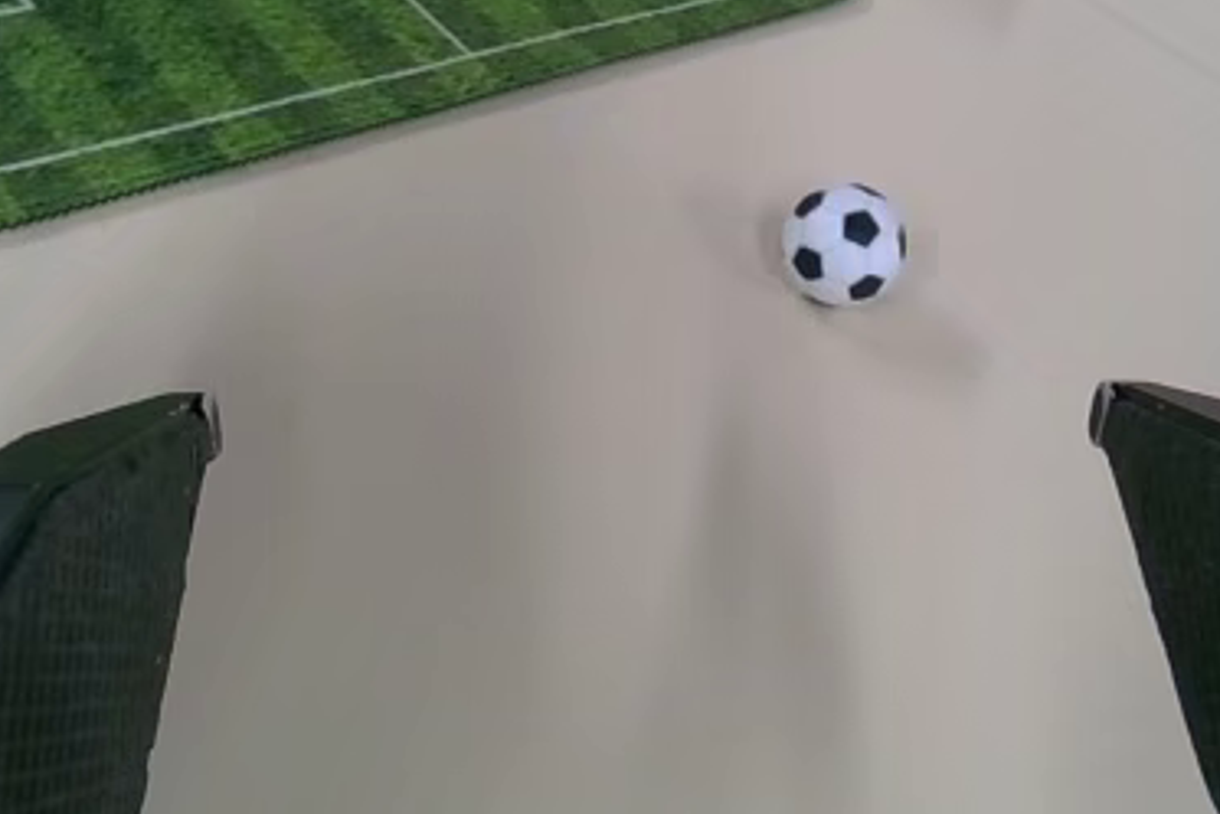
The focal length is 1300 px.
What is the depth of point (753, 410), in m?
0.22
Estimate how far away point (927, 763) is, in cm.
17.2
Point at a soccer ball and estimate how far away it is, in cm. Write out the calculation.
Pixel: (842, 243)
Edges: (783, 245), (907, 245)
Apparent span = 907 − 783 = 124 px
True span ≈ 2.3 cm
Distance = focal length × true span / apparent span = 1300 × 2.3 / 124 = 24.1 cm
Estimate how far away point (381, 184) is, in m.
0.25
